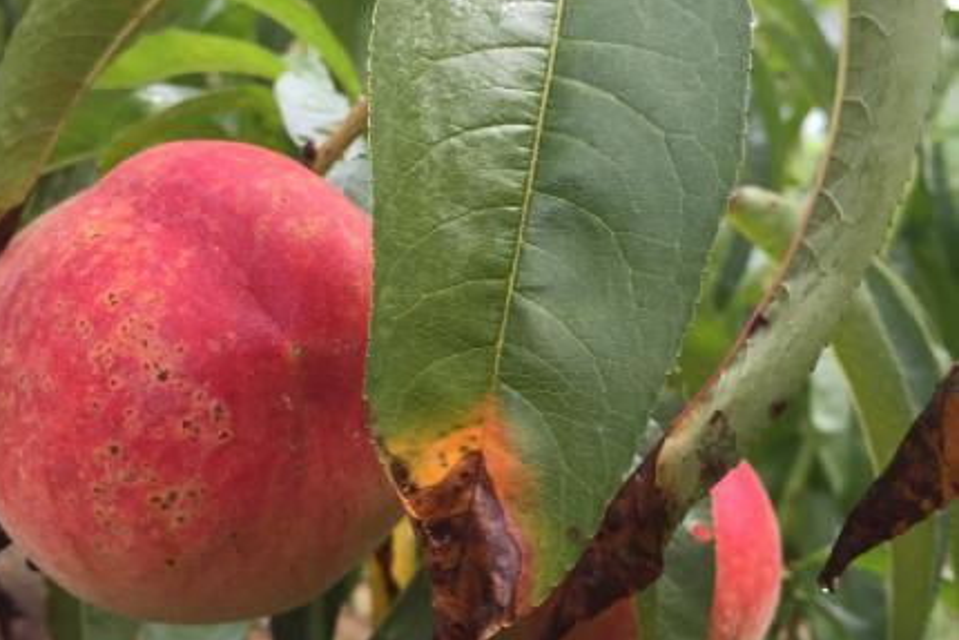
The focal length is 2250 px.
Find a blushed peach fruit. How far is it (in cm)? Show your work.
Position in the image: (181, 389)
Endpoints: (177, 621), (186, 143)
Span in the image = sqrt((186 - 177)^2 + (621 - 143)^2) = 478 px
Physical span: about 6.9 cm
Depth = focal length * physical span / span in the image = 2250 * 6.9 / 478 = 32.5 cm
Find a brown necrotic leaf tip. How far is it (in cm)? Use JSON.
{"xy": [460, 589], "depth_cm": 26.4}
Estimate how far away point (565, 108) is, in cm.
27.0
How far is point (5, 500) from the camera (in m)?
0.331
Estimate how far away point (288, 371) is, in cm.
32.1
